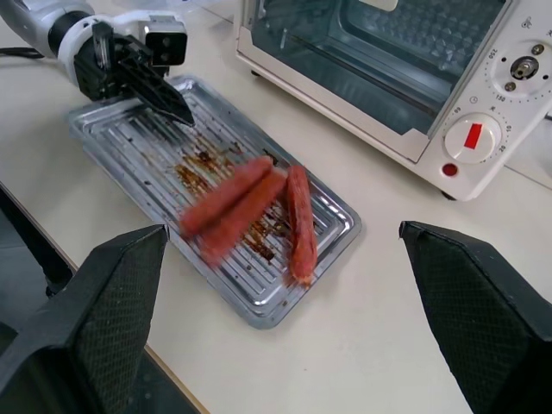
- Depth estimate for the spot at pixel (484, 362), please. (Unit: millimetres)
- 66 mm
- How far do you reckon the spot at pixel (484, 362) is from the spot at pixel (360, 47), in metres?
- 0.406 m
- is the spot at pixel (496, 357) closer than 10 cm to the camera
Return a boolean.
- True
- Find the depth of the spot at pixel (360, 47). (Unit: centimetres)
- 40.1 cm
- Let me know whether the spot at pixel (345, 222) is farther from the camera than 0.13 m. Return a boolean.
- True
